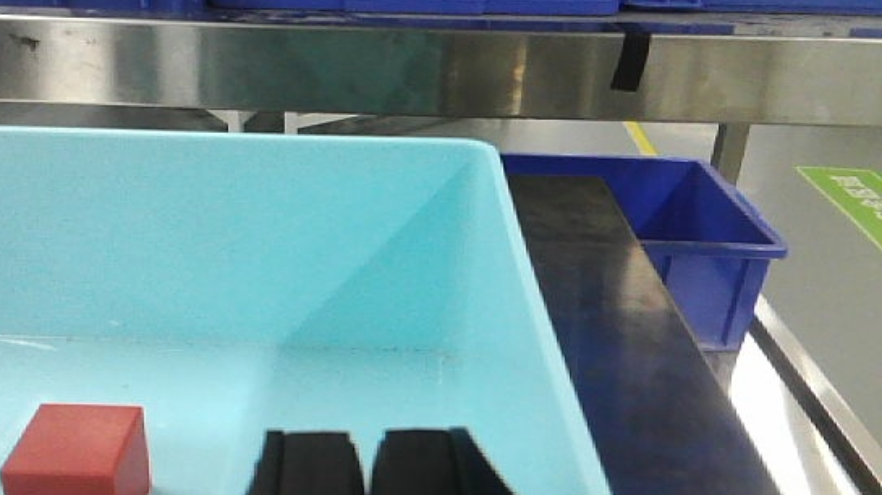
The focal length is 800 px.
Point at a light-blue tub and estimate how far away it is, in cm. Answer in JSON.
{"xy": [381, 277], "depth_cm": 35.7}
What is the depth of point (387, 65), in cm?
54.0
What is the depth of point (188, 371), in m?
0.35
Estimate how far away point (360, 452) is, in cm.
30.7
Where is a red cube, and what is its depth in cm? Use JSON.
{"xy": [75, 478], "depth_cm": 23.9}
